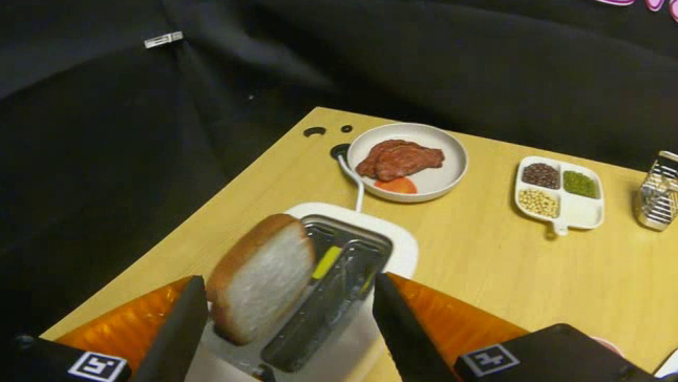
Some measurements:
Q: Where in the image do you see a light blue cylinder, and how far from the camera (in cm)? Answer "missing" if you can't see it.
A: missing
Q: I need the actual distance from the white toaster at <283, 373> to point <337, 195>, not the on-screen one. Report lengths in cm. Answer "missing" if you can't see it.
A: The distance is about 39.5 cm.
